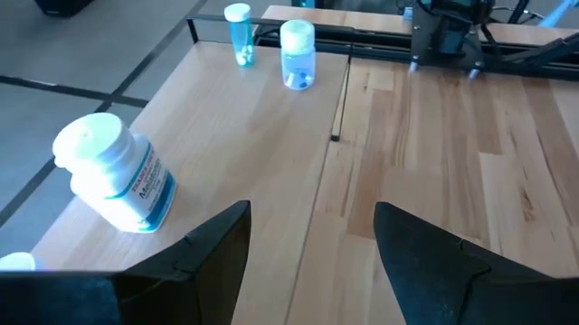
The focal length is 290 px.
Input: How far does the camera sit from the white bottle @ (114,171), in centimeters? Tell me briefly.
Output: Somewhere near 17.3 centimetres.
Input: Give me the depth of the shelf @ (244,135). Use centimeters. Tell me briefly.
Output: About 27.6 centimetres.
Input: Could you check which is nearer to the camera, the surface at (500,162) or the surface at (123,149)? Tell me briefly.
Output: Pretty sure it's the surface at (123,149).
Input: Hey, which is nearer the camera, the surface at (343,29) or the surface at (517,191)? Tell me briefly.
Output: It's the surface at (517,191).
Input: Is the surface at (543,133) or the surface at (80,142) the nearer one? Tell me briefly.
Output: The surface at (80,142) is in front.
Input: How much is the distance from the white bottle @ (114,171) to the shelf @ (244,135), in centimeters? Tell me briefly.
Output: They're about 12.4 centimetres apart.
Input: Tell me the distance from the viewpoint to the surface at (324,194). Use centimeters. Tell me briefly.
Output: The camera is 40.5 centimetres from the surface at (324,194).
